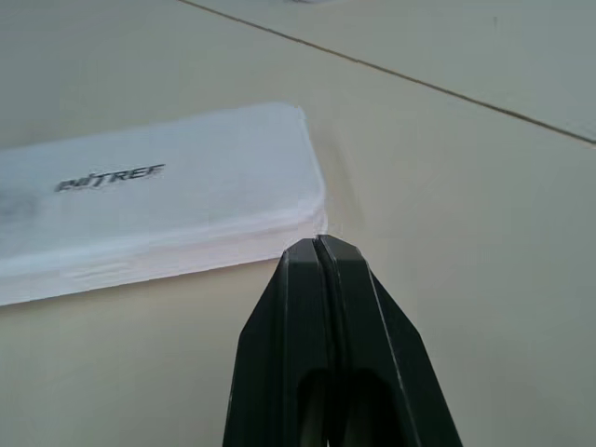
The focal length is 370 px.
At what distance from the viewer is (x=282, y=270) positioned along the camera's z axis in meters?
0.072

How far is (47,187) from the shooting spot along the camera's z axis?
0.480 feet

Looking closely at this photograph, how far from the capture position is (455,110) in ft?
0.682

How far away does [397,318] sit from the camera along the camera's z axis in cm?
6.4

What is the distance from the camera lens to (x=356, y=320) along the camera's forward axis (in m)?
0.061

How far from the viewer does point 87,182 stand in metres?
0.150

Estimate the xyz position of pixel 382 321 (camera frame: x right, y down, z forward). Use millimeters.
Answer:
(15, 17, 62)

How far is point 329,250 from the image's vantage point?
0.255 ft

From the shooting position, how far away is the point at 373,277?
7.3cm

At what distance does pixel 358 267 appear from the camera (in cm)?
7.1

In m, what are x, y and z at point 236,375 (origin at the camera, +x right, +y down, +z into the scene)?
(-0.009, 0.024, 0.058)
